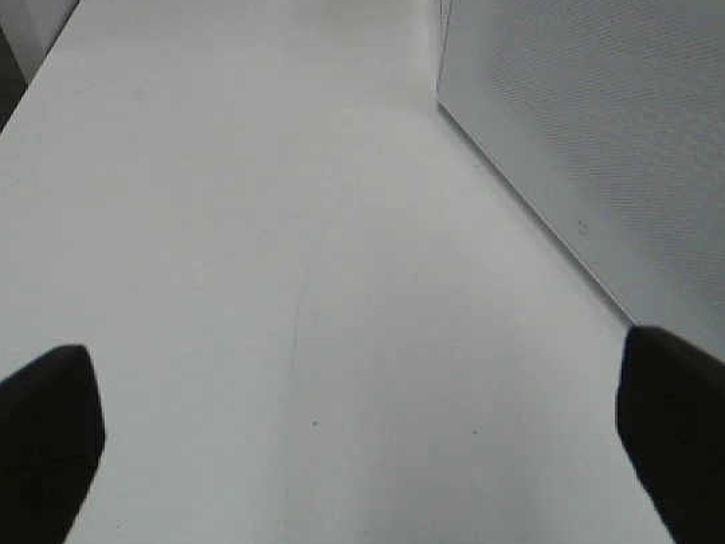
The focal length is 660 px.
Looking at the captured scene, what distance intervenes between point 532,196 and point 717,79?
0.183 m

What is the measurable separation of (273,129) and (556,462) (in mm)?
324

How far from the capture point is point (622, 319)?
43.3cm

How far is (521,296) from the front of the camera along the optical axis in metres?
0.442

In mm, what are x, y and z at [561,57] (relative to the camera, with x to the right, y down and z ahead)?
(119, -128, 391)

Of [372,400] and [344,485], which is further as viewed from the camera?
[372,400]

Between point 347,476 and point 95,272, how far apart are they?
0.217 metres

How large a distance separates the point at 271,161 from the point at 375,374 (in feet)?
0.644

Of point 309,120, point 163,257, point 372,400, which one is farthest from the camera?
point 309,120

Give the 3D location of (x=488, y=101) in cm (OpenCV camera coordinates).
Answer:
(9.2, -12.5, 48.1)

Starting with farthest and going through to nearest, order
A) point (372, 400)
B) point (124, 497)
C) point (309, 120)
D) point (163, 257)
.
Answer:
point (309, 120) > point (163, 257) > point (372, 400) > point (124, 497)

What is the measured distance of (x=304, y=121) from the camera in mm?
538

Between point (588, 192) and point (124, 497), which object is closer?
point (124, 497)

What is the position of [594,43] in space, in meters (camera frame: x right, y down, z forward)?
(0.129, -0.127, 0.364)

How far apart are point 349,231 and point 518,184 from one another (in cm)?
13.0

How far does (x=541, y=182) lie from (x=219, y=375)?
25.1cm

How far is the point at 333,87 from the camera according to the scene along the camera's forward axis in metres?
0.563

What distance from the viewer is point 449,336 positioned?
1.388ft

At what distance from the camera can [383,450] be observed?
380 mm

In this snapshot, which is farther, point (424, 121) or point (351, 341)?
point (424, 121)

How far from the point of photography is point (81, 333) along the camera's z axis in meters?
0.419

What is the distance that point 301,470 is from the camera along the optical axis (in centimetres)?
37.2

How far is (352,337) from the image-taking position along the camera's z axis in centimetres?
42.1
